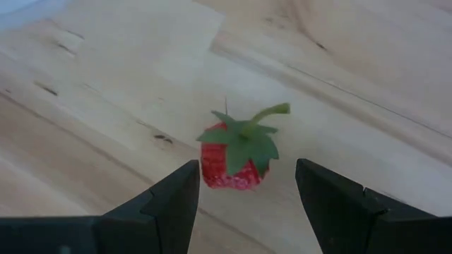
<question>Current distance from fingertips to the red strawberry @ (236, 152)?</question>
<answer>Around 22mm</answer>
